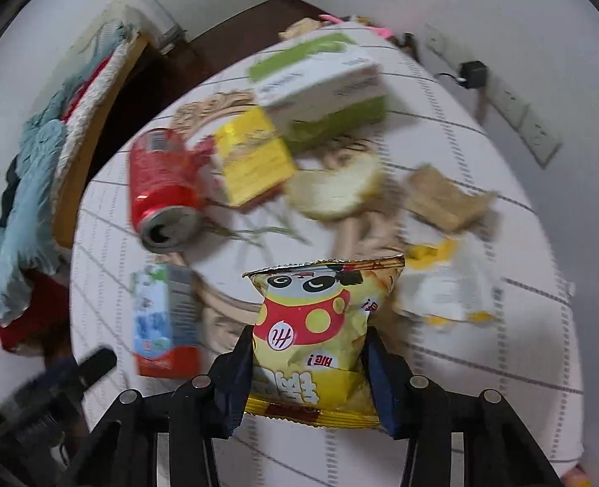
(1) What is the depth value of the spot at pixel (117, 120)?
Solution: Approximately 148.4 centimeters
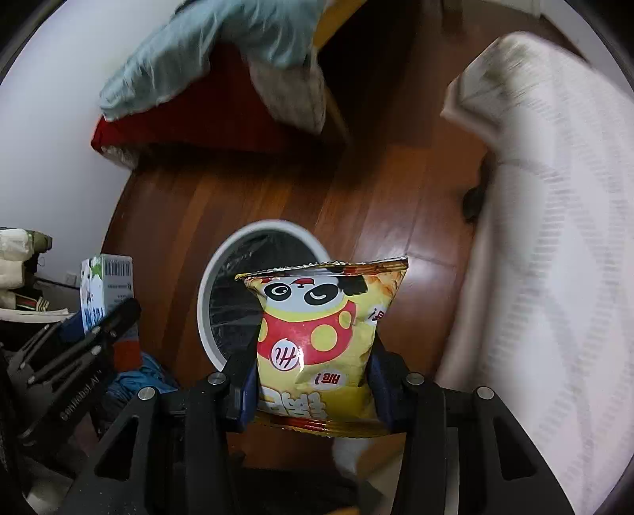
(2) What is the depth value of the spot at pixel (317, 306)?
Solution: Approximately 10.0 centimeters
